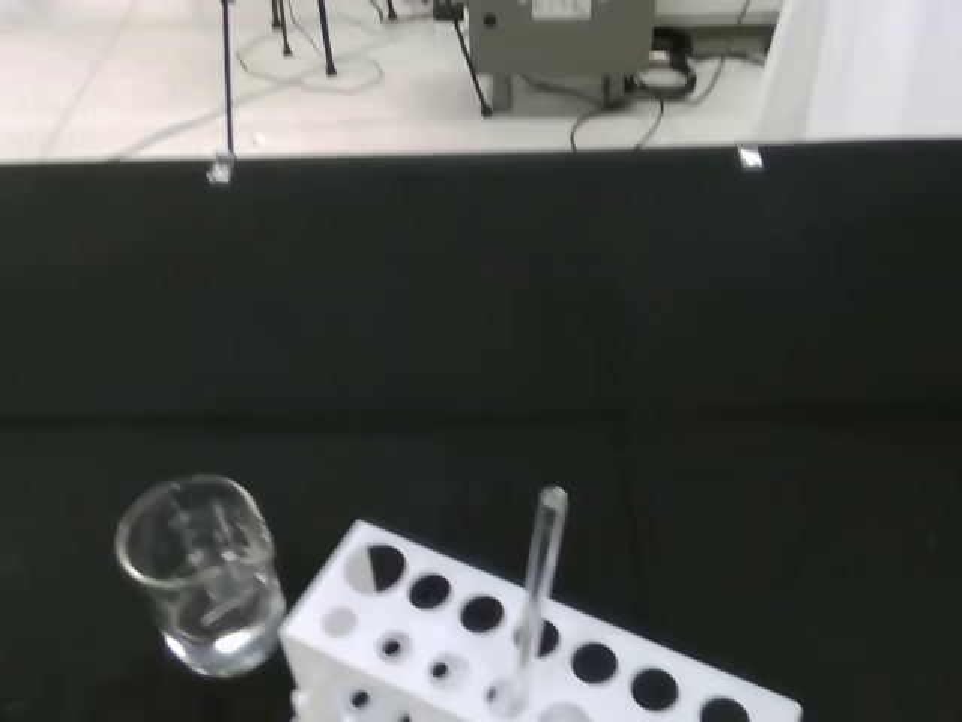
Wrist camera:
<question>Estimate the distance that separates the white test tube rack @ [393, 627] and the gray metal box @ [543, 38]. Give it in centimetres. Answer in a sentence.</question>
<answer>The vector from the white test tube rack @ [393, 627] to the gray metal box @ [543, 38] has a length of 207.0 centimetres.</answer>
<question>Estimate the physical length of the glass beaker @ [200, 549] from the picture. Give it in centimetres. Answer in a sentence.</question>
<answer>The object referred to as the glass beaker @ [200, 549] is roughly 11.6 centimetres long.</answer>
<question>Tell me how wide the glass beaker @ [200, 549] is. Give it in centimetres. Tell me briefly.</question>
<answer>In reality, the glass beaker @ [200, 549] is 6.8 centimetres wide.</answer>
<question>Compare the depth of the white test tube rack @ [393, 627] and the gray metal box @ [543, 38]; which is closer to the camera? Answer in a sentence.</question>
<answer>Of the white test tube rack @ [393, 627] and the gray metal box @ [543, 38], the shallower in depth is the white test tube rack.</answer>
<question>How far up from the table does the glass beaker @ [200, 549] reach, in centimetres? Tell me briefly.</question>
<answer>The glass beaker @ [200, 549] rises 9.6 centimetres from the table.</answer>
